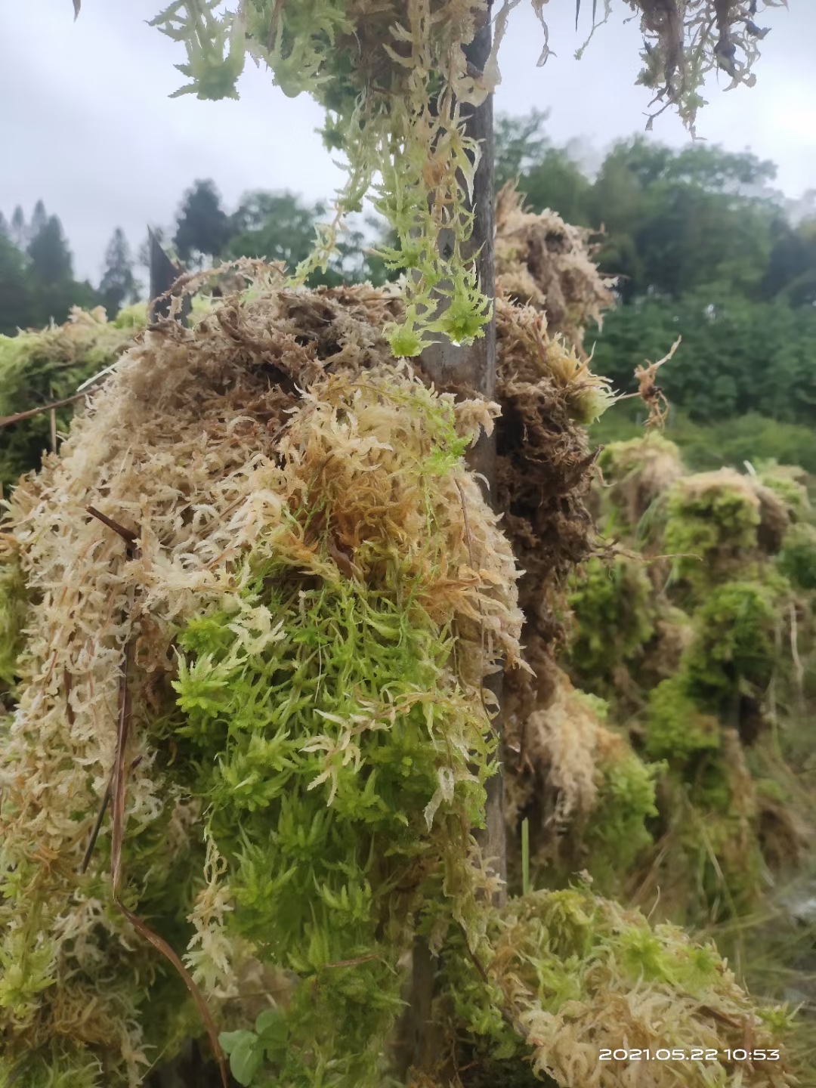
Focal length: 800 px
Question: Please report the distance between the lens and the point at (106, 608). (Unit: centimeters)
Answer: 42.1 centimetres

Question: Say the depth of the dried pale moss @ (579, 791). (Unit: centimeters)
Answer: 82.1 centimetres

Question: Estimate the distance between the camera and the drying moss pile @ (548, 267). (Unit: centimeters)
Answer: 75.1 centimetres

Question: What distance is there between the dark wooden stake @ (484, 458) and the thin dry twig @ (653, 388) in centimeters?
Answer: 14.1 centimetres

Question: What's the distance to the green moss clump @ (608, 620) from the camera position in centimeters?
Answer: 108.2 centimetres

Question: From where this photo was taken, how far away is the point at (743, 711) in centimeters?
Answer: 109.8 centimetres

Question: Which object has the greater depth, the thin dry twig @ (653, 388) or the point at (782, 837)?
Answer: The point at (782, 837)

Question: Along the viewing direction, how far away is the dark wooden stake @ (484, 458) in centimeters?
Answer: 50.9 centimetres

